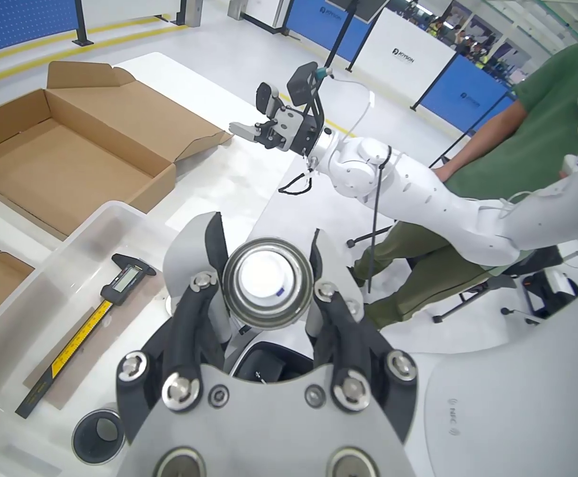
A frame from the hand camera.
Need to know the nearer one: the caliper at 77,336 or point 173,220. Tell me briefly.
the caliper at 77,336
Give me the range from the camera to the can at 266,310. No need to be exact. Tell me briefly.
About 0.11 m.
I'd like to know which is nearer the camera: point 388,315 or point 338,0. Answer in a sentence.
Point 388,315 is nearer the lens.
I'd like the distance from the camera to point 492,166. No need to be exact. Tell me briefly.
Around 0.76 m.
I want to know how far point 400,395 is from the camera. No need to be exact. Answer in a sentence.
It's 0.07 m away.
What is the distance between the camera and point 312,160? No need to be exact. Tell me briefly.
0.41 m from the camera.
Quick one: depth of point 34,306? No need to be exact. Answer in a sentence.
I'd say 0.24 m.
